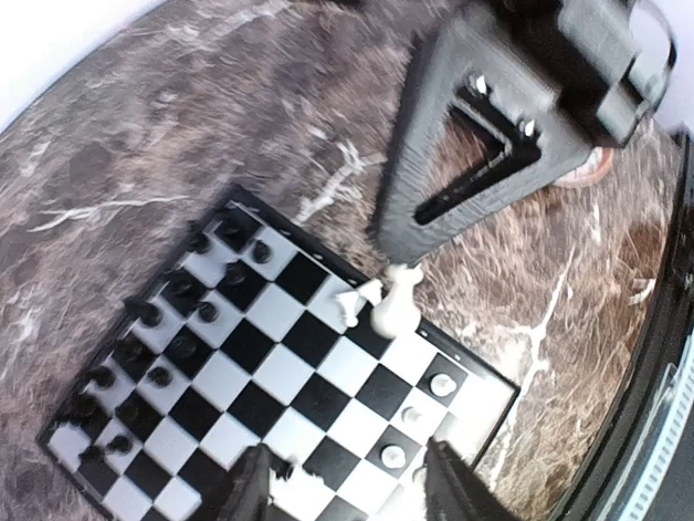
For this photo, is the surface at (431, 452) or the surface at (150, 238) closer to the camera? surface at (431, 452)
Measured from the camera, is the surface at (307, 181) farther than the surface at (333, 413)? Yes.
For this image, determine the depth of the surface at (71, 214). (in inches) Digits only. 11.4
How far into the scene is the surface at (311, 434), counting from the camera (inches)? Digits only. 9.5
